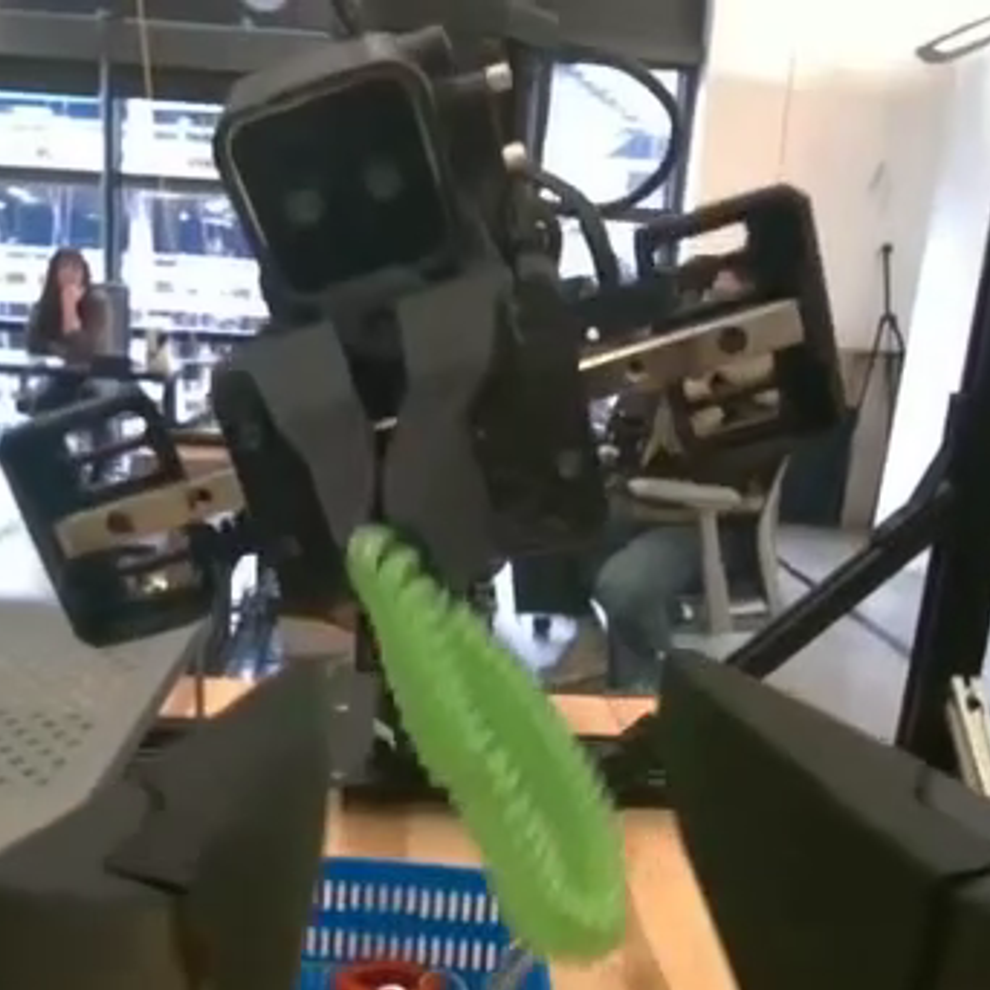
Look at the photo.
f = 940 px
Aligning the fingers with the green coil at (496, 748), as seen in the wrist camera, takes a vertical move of 1.3 cm down.
